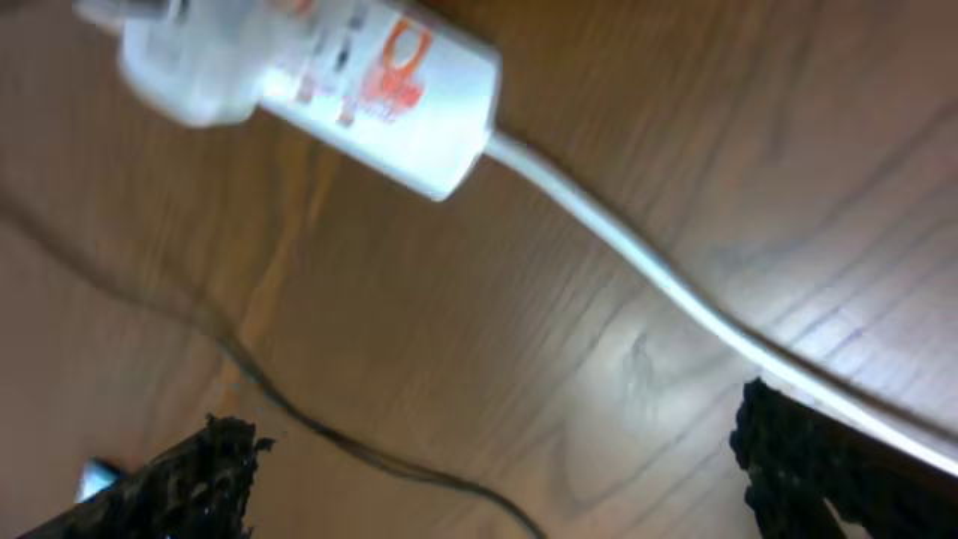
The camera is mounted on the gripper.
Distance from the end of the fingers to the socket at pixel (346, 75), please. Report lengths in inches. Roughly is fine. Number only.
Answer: 7
